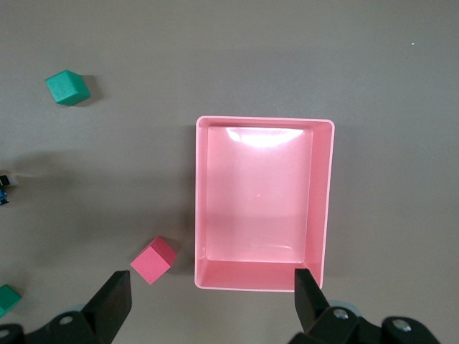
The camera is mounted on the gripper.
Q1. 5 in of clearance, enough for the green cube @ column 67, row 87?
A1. Yep.

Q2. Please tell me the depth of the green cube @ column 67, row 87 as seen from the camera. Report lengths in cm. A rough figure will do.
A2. 53 cm.

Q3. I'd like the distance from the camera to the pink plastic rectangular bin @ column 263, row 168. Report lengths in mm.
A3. 585 mm.

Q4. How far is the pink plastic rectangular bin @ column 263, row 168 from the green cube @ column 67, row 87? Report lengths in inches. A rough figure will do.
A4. 16 in.

